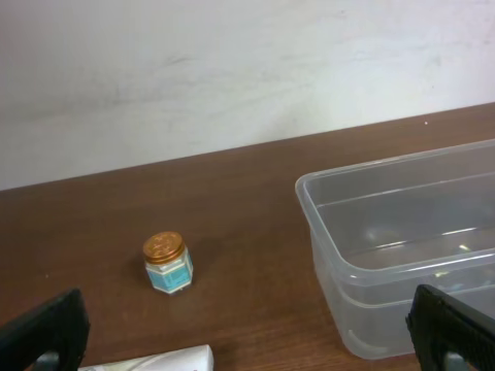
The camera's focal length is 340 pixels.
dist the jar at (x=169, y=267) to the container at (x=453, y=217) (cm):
28.8
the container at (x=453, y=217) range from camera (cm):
34.0
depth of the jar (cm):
31.5
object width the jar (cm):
4.2
